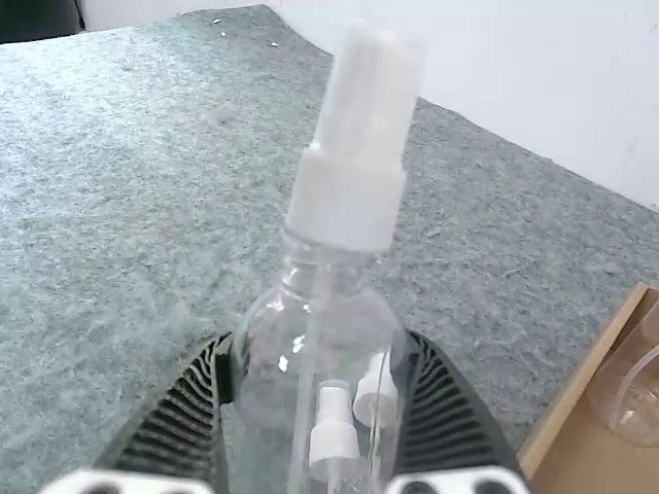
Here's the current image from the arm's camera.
Pixel (421, 386) and pixel (458, 159) differ in depth, and the closer of them is pixel (421, 386).
In this image, the depth of pixel (399, 378) is roughly 11.7 centimetres.
The actual distance between pixel (99, 201) and pixel (421, 386) is close to 29.0 centimetres.
When pixel (335, 404) and pixel (99, 201) are compared by distance to the camera, the closer is pixel (335, 404).
The range from the camera to pixel (150, 166) is 35.4 centimetres.
The estimated distance from pixel (150, 166) to pixel (335, 404) is 29.3 centimetres.
The estimated depth of pixel (213, 161) from the camera is 36.6 centimetres.
